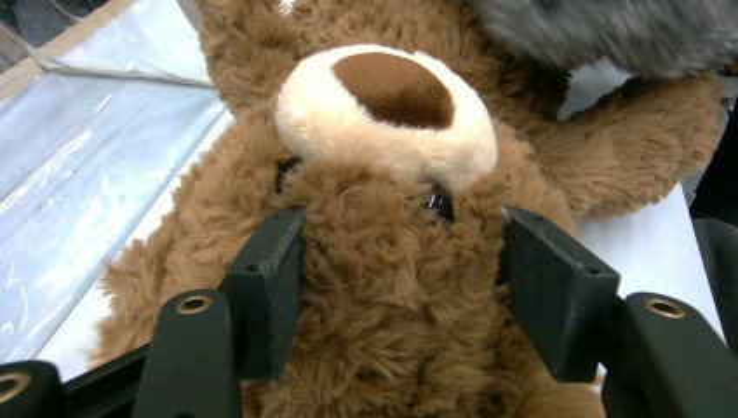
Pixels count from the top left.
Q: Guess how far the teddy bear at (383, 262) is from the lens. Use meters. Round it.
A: Estimated at 0.10 m.
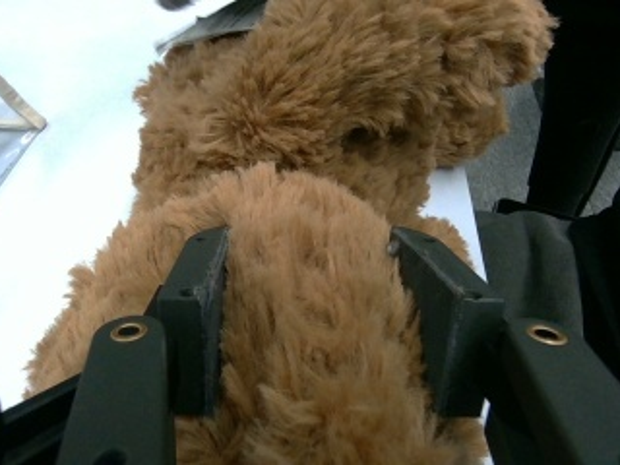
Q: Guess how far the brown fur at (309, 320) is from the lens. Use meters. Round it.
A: Estimated at 0.09 m.
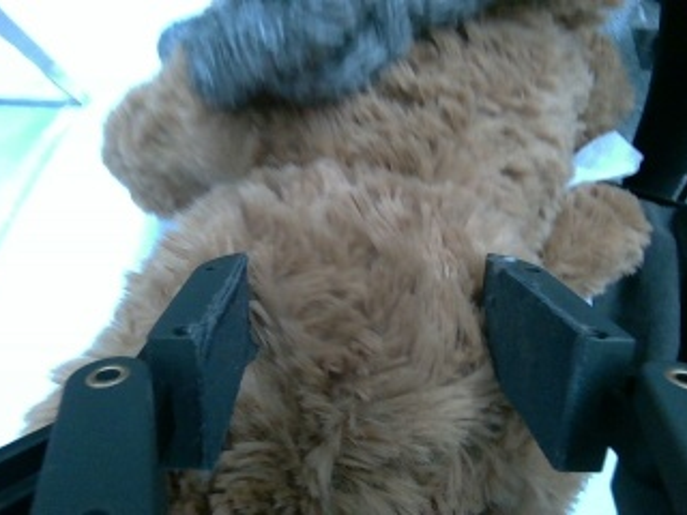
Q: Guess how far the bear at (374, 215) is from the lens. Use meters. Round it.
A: Estimated at 0.10 m.
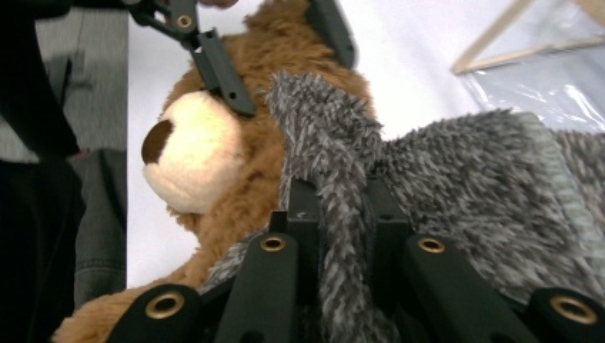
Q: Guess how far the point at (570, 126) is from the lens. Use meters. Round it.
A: Estimated at 0.27 m.
